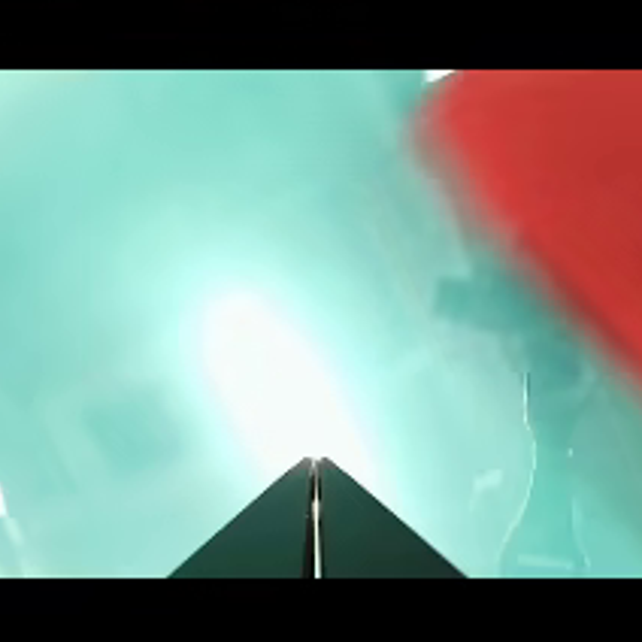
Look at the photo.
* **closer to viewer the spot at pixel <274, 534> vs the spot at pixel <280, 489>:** the spot at pixel <274, 534>
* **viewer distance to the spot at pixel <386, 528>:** 12cm
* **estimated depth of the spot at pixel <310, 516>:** 14cm
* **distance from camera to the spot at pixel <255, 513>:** 13cm
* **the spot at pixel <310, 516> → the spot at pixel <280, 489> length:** 1cm
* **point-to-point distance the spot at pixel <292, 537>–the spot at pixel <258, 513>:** 1cm
